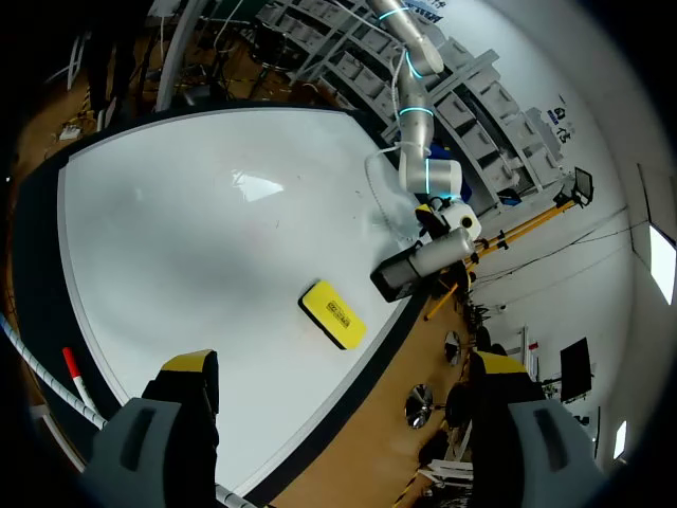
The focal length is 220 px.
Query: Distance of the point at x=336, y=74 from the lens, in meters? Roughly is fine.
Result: about 1.76 meters
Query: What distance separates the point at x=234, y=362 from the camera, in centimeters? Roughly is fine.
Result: about 23 centimeters
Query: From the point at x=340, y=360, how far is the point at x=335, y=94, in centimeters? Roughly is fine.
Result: about 245 centimeters
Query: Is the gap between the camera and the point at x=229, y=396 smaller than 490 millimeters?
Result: yes
